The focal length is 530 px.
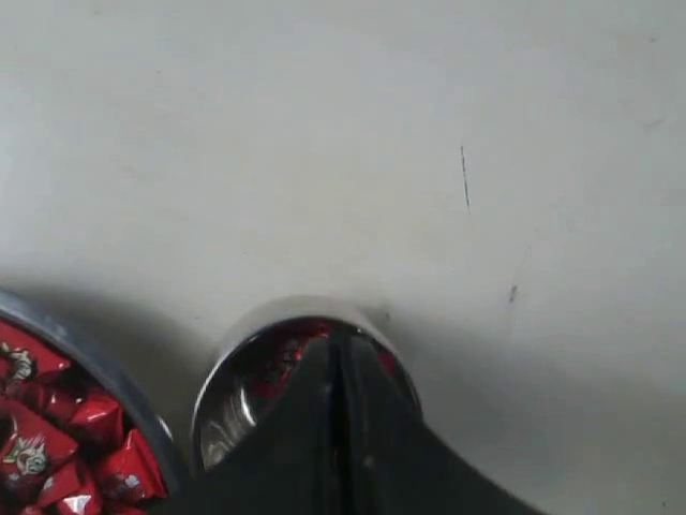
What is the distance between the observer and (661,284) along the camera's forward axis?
247 millimetres

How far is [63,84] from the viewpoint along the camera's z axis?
0.23 metres

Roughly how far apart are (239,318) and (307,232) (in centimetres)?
4.7

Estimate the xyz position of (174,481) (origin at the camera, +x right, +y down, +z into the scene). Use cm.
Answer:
(-5.7, 8.4, 18.3)

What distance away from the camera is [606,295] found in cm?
24.4

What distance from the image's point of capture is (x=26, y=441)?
0.19m

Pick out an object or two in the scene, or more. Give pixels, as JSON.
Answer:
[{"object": "cup", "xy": [220, 418]}]

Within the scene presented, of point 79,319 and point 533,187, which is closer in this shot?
point 79,319

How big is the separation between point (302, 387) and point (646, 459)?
0.725 ft

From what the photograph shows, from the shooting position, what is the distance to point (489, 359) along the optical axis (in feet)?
0.78

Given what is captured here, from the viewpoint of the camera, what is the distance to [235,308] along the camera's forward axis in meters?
0.23

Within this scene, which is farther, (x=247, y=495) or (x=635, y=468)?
(x=635, y=468)

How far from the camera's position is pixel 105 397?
20.7cm

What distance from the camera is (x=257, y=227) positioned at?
0.23m

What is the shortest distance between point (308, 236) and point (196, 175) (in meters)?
0.06

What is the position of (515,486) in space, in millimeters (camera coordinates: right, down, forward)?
(76, 110, 234)

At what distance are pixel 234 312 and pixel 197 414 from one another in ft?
0.26

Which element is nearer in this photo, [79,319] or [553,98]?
[79,319]
